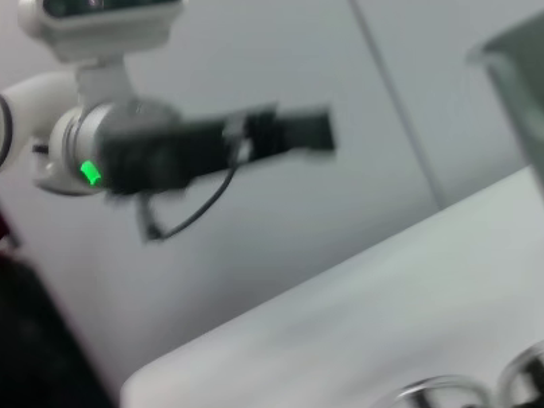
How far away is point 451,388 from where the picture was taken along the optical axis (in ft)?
1.659

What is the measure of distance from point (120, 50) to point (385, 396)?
278 millimetres

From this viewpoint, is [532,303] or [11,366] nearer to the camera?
[532,303]

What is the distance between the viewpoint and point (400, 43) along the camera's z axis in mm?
825

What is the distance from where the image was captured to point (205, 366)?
0.725 meters

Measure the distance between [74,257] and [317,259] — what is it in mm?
245

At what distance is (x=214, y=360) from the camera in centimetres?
72.8

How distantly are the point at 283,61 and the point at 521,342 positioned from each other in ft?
1.315

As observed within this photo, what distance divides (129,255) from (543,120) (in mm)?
548

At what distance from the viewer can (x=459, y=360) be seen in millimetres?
536

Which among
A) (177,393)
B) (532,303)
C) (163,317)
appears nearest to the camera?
(532,303)

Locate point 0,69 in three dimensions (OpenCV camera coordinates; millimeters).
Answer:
(-252, -126, 779)

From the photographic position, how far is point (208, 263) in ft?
2.795

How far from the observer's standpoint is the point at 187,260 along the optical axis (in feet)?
2.783

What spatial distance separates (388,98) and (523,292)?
317 millimetres

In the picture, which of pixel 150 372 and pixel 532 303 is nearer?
pixel 532 303

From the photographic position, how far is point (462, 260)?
0.672 metres

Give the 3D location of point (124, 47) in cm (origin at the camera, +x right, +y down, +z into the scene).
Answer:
(-9.0, -9.6, 50.4)

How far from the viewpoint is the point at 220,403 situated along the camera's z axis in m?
0.646

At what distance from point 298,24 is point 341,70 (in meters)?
0.064

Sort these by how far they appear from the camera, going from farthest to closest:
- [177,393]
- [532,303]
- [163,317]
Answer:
[163,317] → [177,393] → [532,303]

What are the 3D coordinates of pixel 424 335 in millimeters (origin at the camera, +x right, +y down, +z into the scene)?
(110, 95, 588)

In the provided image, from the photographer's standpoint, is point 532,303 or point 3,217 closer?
point 532,303
